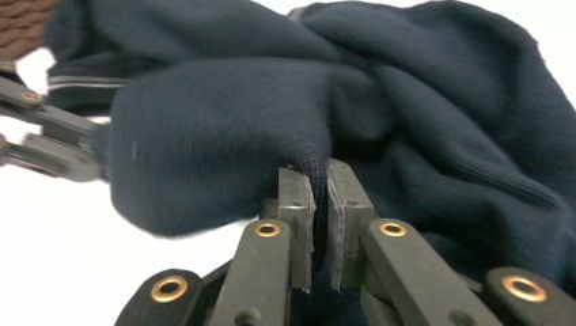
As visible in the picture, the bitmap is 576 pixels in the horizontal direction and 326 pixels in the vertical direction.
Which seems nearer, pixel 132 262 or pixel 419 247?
pixel 419 247

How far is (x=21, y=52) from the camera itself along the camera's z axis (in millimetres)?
288

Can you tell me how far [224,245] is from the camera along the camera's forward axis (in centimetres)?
16.5

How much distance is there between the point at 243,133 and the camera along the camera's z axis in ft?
0.335

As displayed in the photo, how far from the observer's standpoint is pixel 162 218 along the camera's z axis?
0.116 meters

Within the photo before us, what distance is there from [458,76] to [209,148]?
0.448 ft

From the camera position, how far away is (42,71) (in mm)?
282

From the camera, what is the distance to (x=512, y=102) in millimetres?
152

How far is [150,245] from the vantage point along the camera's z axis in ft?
0.557

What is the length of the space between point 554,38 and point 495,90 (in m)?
0.140

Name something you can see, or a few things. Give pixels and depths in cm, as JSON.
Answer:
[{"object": "navy fabric", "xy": [319, 169], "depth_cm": 10.1}]

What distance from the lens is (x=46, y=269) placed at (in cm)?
16.7

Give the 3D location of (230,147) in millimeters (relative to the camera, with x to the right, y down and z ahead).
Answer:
(-20, -5, 104)

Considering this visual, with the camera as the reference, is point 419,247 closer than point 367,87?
Yes

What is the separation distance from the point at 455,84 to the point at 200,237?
16.3 cm

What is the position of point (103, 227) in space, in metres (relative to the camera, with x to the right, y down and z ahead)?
(-0.112, 0.040, 0.179)

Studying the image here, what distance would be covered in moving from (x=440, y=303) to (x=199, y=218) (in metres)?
0.093

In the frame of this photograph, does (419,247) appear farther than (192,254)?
No
